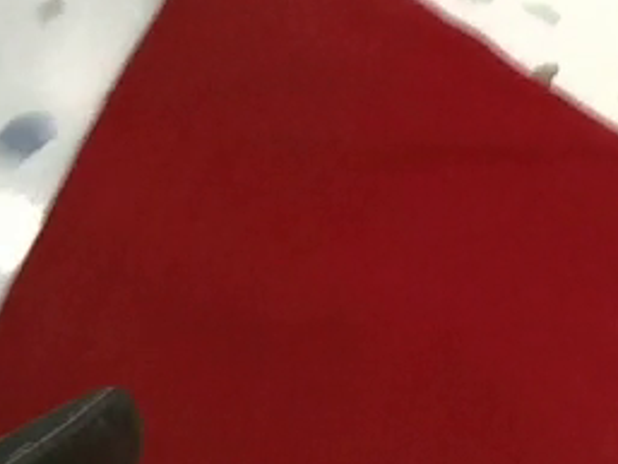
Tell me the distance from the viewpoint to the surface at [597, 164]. Around 325 millimeters
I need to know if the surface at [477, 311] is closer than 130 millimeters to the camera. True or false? False
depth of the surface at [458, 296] Around 313 millimeters
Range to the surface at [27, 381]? Around 290 millimeters
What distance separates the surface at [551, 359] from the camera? Around 317 millimeters
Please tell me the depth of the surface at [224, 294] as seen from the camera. Around 300 millimeters
